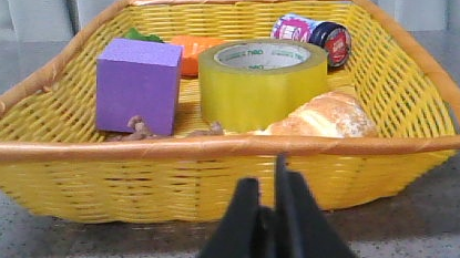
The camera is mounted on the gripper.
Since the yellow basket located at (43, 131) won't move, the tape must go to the left in the image to meet it.
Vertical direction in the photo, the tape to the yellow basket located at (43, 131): down.
